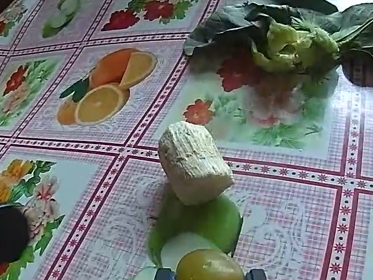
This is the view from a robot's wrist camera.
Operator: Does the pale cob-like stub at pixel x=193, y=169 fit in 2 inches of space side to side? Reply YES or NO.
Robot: YES
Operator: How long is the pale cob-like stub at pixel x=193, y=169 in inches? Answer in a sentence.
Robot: From one end to the other, the pale cob-like stub at pixel x=193, y=169 is roughly 1.6 inches.
